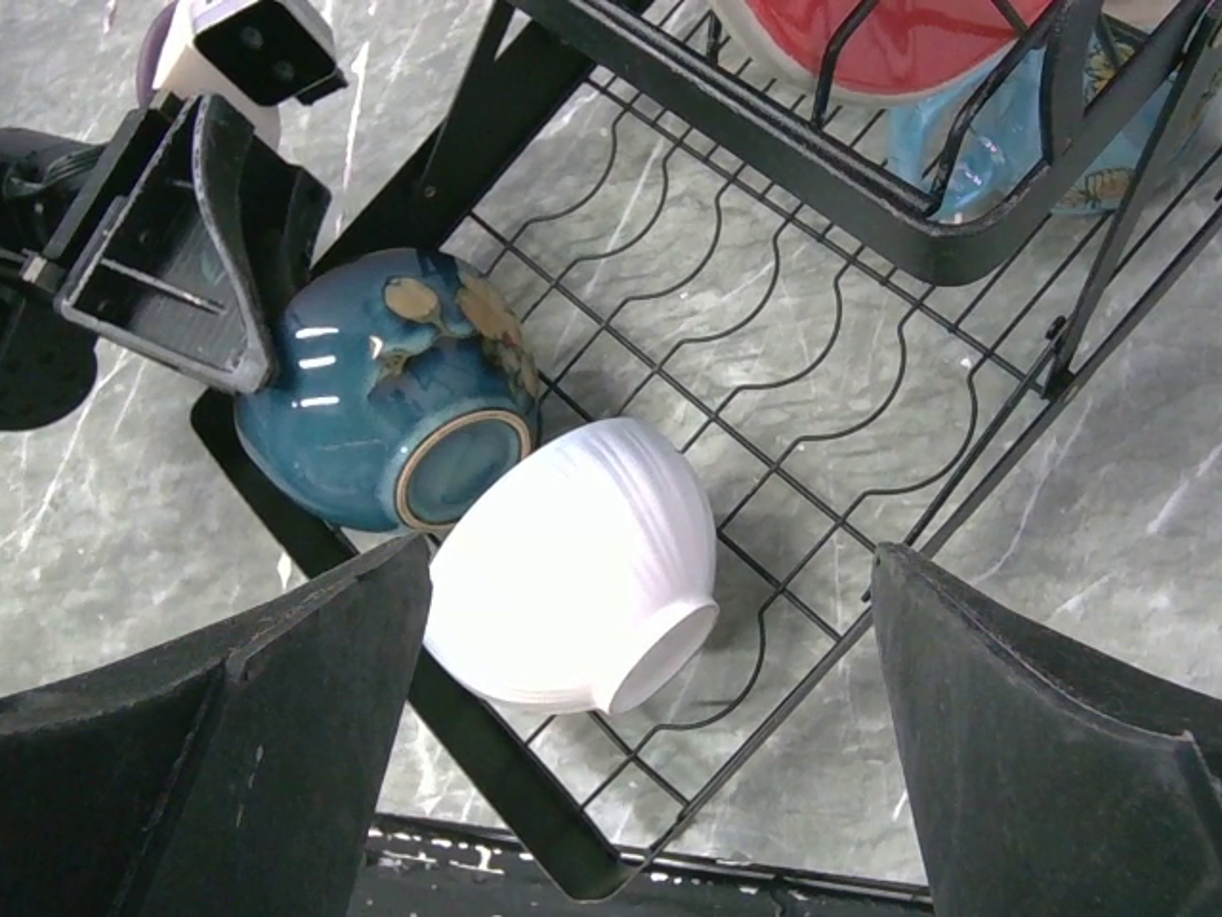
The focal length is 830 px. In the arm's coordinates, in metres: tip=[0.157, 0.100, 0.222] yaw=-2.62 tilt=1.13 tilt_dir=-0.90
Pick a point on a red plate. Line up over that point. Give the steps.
Red plate: pixel (923, 39)
Spot straight below the gripper: (828, 611)
Gap right in the picture ≈ 0.054 m
Gap up in the picture ≈ 0.081 m
Picture right, in the arm's axes = (cos(yaw), sin(yaw)) = (cos(-2.62), sin(-2.62)) = (-0.867, -0.498)
Picture up, in the arm's axes = (-sin(yaw), cos(yaw)) = (0.498, -0.867)
Move = gap right · picture right + gap up · picture up = 0.054 · (-0.867, -0.498) + 0.081 · (0.498, -0.867) = (-0.006, -0.097) m
Target = tip + move = (0.157, 0.100) + (-0.006, -0.097) = (0.151, 0.003) m
Distance to move = √((-0.006)² + (-0.097)²) = 0.097 m
Already lined up (within 0.02 m)? 0.097 ≥ 0.02, so no
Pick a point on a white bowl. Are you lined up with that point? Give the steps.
White bowl: pixel (575, 610)
Spot straight below the gripper: (828, 611)
Gap right in the picture ≈ -0.064 m
Gap up in the picture ≈ -0.003 m
Picture right, in the arm's axes = (cos(yaw), sin(yaw)) = (cos(-2.62), sin(-2.62)) = (-0.867, -0.498)
Picture up, in the arm's axes = (-sin(yaw), cos(yaw)) = (0.498, -0.867)
Move = gap right · picture right + gap up · picture up = -0.064 · (-0.867, -0.498) + (-0.003) · (0.498, -0.867) = (0.054, 0.034) m
Target = tip + move = (0.157, 0.100) + (0.054, 0.034) = (0.211, 0.134) m
Distance to move = √(0.054² + 0.034²) = 0.064 m
Lined up (within 0.02 m)? 0.064 ≥ 0.02, so no
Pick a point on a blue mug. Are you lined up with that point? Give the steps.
Blue mug: pixel (390, 425)
Spot straight below the gripper: (828, 611)
Gap right in the picture ≈ -0.134 m
Gap up in the picture ≈ 0.062 m
Picture right, in the arm's axes = (cos(yaw), sin(yaw)) = (cos(-2.62), sin(-2.62)) = (-0.867, -0.498)
Picture up, in the arm's axes = (-sin(yaw), cos(yaw)) = (0.498, -0.867)
Move = gap right · picture right + gap up · picture up = -0.134 · (-0.867, -0.498) + 0.062 · (0.498, -0.867) = (0.147, 0.013) m
Target = tip + move = (0.157, 0.100) + (0.147, 0.013) = (0.304, 0.113) m
Distance to move = √(0.147² + 0.013²) = 0.148 m
Lined up (within 0.02 m)? 0.148 ≥ 0.02, so no
